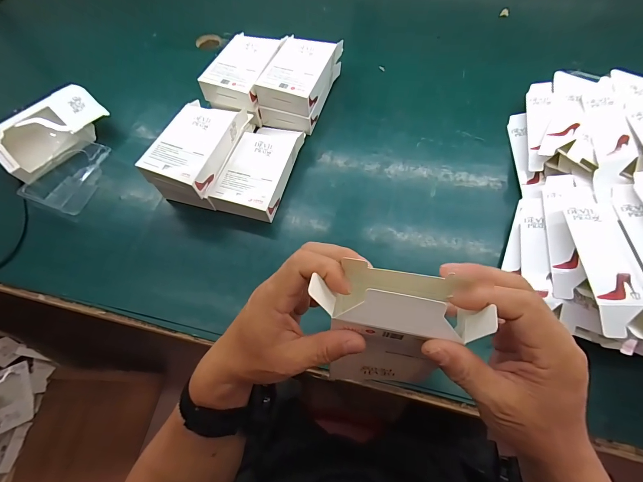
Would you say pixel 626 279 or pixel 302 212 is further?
pixel 302 212

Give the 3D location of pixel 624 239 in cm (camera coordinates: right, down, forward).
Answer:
(34.1, -0.2, 35.5)

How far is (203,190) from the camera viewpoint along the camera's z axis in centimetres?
47.1

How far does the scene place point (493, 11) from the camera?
69.7 cm

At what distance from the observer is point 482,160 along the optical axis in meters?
0.526

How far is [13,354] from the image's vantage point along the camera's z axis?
0.944m

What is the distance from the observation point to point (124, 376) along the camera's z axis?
0.898 meters

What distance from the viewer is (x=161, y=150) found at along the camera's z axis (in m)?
0.464

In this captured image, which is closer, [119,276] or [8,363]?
[119,276]

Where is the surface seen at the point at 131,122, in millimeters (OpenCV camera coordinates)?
(-359, -224, 596)

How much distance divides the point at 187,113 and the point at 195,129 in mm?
36

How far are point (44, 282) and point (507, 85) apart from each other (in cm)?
85.4

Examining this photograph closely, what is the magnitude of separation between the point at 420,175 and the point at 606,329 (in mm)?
310

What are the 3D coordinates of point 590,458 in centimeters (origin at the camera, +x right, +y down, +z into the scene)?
(18.1, 14.7, 21.2)

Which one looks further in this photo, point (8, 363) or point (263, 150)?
point (8, 363)

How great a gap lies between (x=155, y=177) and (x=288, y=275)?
0.342 m

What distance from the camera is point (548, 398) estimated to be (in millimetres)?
194

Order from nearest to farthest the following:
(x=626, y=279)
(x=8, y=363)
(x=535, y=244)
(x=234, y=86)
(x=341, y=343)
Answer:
(x=341, y=343) < (x=626, y=279) < (x=535, y=244) < (x=234, y=86) < (x=8, y=363)

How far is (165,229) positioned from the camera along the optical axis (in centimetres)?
50.5

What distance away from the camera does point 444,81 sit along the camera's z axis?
0.607m

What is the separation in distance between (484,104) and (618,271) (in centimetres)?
37.8

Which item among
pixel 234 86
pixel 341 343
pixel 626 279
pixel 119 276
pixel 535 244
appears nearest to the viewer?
pixel 341 343

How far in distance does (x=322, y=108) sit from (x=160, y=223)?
0.355m
